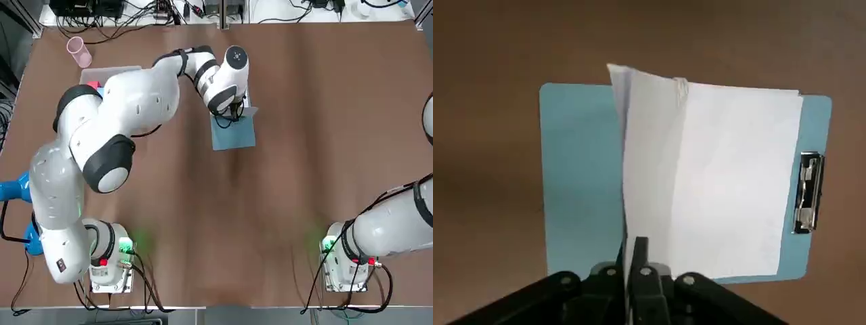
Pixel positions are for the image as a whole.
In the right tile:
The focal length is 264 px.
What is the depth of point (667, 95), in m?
0.236
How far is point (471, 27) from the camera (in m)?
0.230
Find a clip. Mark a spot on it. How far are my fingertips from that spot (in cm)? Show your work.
Where the fingertips would meet: at (637, 251), depth: about 15.6 cm
Clip: at (808, 193), depth: about 30.3 cm
Ahead = object depth - fingertip depth = 30.3 - 15.6 = 14.7 cm
Right of the fingertips: about 19.2 cm
Down from the fingertips: about -1.8 cm
Distance = sqrt(ahead^2 + right^2 + down^2) = sqrt(14.7^2 + 19.2^2 + (-1.8)^2) = 24.2 cm
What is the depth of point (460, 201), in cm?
25.6
